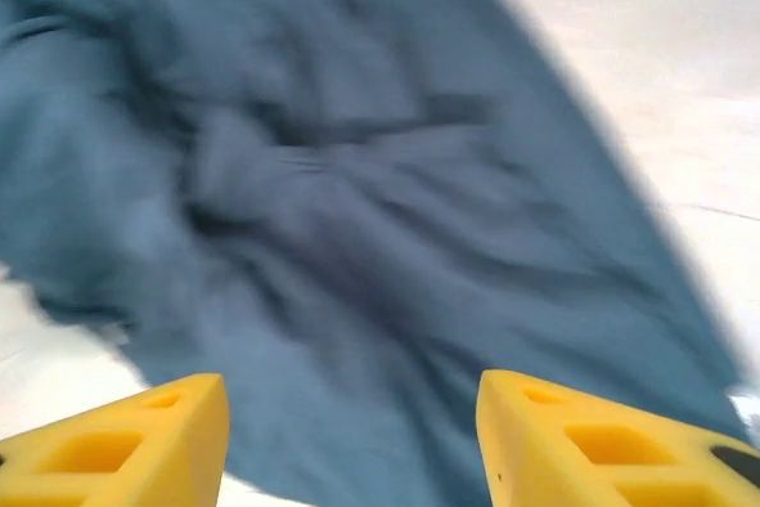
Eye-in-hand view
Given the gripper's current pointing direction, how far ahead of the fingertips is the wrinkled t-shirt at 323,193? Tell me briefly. Approx. 0.150 m.
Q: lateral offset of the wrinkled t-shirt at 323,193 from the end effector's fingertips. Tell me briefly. Something like 0.011 m left.
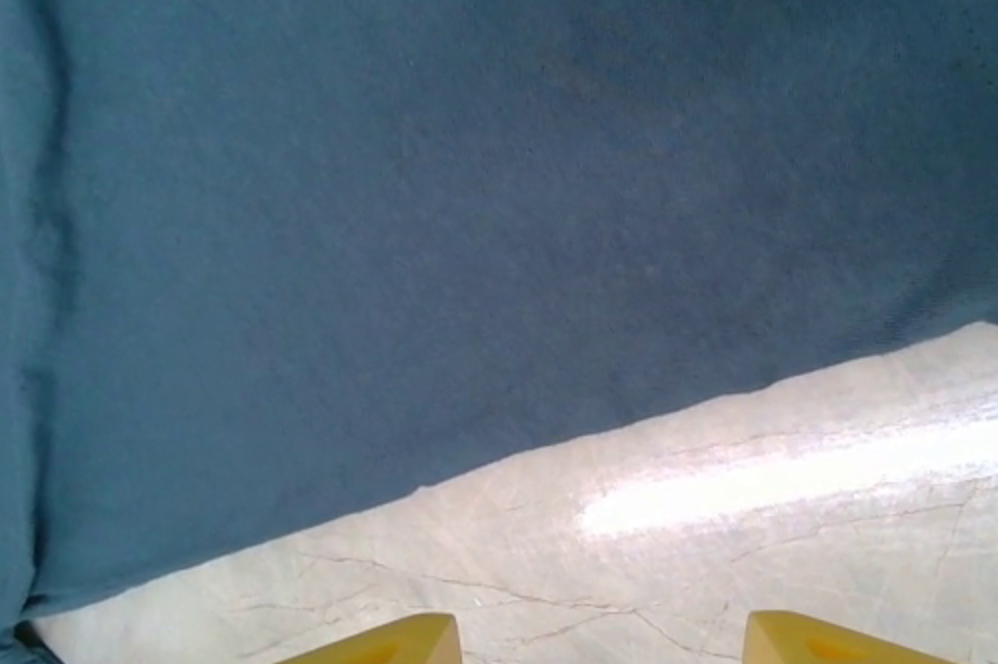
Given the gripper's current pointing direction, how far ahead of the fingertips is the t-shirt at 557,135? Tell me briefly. Approx. 0.084 m.
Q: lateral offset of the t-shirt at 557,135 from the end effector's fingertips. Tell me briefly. Something like 0.008 m left.
